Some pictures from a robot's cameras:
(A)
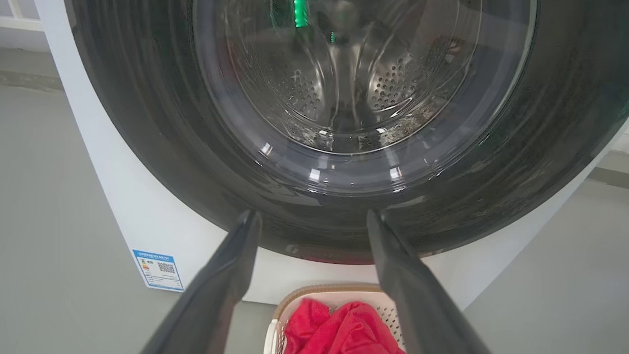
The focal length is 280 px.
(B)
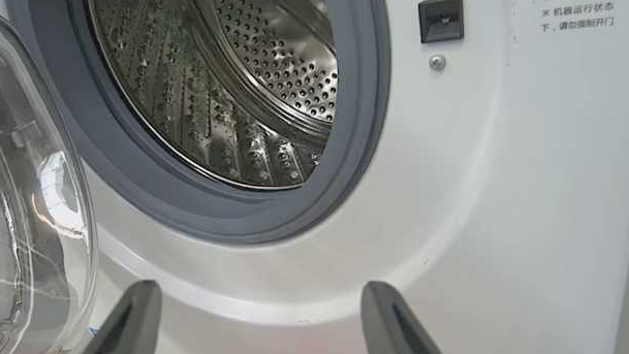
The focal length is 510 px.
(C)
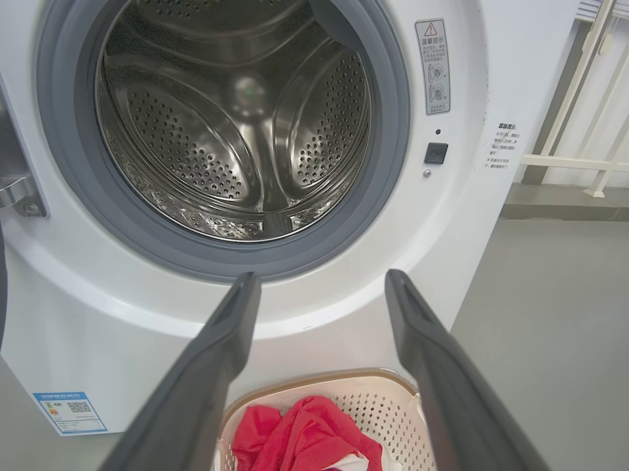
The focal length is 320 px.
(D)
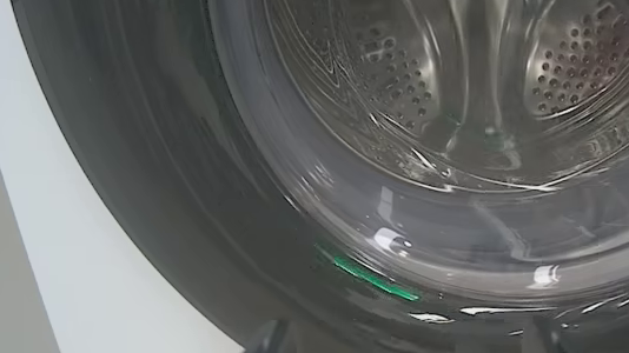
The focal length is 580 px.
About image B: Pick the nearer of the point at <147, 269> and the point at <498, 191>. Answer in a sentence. Pretty sure it's the point at <498, 191>.
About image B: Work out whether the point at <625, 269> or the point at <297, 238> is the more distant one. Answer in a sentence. The point at <297, 238> lies farther out.
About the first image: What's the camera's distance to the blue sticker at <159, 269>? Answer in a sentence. That's 48.5 cm.
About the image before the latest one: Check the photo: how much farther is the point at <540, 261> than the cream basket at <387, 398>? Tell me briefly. 53.0 cm, approximately.
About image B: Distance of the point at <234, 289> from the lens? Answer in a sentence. I'd say 48.2 cm.
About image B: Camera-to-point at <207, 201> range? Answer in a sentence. It's 48.0 cm away.
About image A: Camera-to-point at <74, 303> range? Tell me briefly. Roughly 49.8 cm from the viewpoint.
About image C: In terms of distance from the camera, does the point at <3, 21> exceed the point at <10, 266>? nope
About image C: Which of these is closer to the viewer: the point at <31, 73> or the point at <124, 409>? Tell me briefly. Should be the point at <31, 73>.
